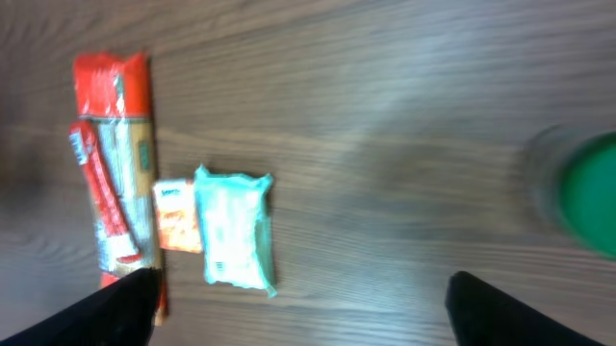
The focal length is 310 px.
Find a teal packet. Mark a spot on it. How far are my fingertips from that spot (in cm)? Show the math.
Where the fingertips would meet: pixel (304, 286), depth ≈ 9.5 cm
Teal packet: pixel (229, 193), depth ≈ 29.2 cm
Ahead = object depth − fingertip depth = 29.2 − 9.5 = 19.7 cm
Right of the fingertips ≈ -7.0 cm
Down from the fingertips ≈ -1.4 cm
Distance = √(ahead² + right² + down²) = √(19.7² + (-7.0)² + (-1.4)²) = 21.0 cm
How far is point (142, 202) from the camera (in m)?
0.335
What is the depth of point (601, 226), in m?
0.155
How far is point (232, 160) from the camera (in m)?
0.316
